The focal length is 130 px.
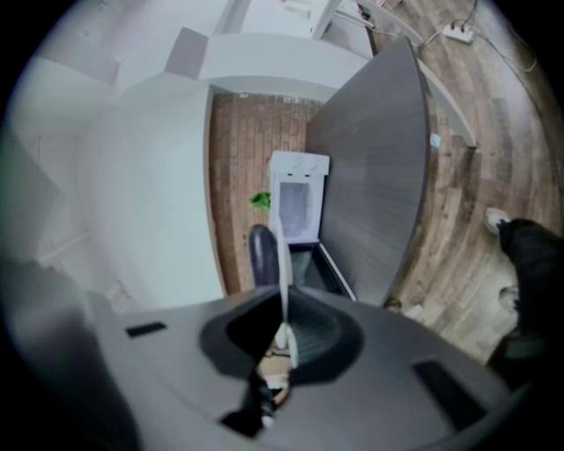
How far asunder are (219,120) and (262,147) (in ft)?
1.180

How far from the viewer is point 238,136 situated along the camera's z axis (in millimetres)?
774

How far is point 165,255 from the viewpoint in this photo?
32.94 inches

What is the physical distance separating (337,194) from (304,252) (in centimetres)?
29.5

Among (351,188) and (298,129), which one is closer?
(351,188)

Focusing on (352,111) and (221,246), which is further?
(221,246)

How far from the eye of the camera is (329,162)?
1.794ft

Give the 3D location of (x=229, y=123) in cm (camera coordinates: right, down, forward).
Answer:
(-36.9, -67.0, 73.5)

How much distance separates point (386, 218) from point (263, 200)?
499mm

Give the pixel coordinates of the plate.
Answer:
(283, 263)

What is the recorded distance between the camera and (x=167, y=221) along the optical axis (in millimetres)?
759

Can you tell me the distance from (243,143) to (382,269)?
982 mm

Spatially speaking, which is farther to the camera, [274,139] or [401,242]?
[274,139]

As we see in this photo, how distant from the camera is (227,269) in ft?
3.561

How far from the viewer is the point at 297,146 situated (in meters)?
0.846

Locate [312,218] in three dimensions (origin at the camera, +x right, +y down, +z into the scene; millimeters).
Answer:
(138, -20, 642)

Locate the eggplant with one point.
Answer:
(260, 256)

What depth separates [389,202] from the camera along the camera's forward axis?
0.269m

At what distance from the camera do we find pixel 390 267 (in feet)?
0.850
